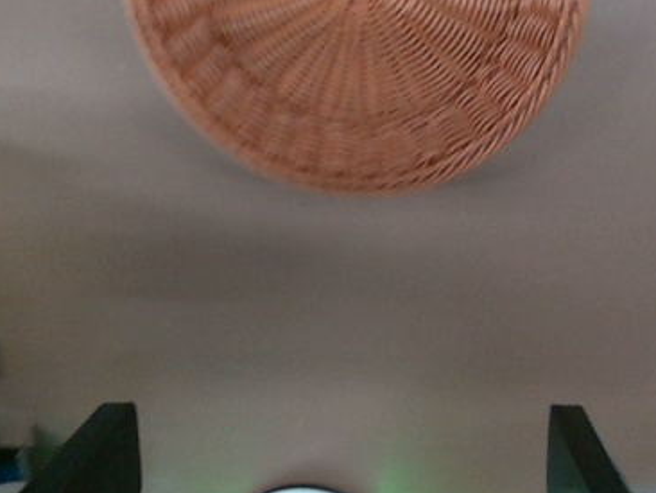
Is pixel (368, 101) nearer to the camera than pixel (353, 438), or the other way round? pixel (368, 101)
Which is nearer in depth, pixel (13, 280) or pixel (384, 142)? pixel (384, 142)
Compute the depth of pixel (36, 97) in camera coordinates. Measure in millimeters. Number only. 545
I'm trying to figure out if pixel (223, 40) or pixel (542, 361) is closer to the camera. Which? pixel (223, 40)
